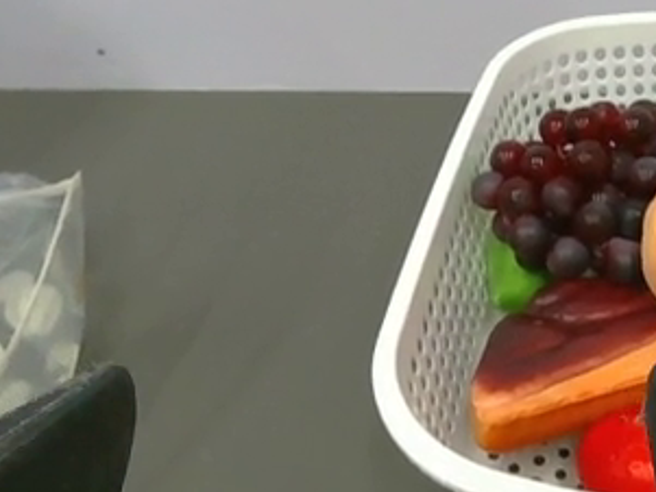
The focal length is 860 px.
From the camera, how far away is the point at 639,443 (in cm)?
31.3

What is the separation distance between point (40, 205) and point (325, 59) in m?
0.306

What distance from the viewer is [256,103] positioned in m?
0.707

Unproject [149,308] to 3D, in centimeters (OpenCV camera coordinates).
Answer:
(-10.9, 3.9, 53.7)

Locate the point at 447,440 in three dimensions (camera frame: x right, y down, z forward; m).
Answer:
(0.055, 0.090, 0.387)

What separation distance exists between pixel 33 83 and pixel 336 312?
1.531ft

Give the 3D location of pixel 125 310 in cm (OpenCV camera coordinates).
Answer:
(-12.4, 4.0, 54.0)

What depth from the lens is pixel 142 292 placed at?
550mm

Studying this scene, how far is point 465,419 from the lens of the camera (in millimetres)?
405

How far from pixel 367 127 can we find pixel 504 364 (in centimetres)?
31.7

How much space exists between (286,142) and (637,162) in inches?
12.25

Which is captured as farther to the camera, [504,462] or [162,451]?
[162,451]

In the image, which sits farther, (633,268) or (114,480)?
(633,268)

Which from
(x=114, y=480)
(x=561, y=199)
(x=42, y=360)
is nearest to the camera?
(x=114, y=480)

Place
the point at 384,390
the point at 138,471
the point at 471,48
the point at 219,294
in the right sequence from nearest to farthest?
the point at 384,390, the point at 138,471, the point at 219,294, the point at 471,48

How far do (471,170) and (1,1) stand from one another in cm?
50.5

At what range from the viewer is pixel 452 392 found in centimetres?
39.6

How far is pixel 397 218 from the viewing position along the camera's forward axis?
1.806ft

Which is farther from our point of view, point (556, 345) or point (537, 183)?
point (537, 183)

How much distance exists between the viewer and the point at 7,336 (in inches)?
21.35

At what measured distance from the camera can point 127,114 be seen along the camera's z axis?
0.739 meters

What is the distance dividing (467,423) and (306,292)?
0.488ft

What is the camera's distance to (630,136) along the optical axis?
411 millimetres
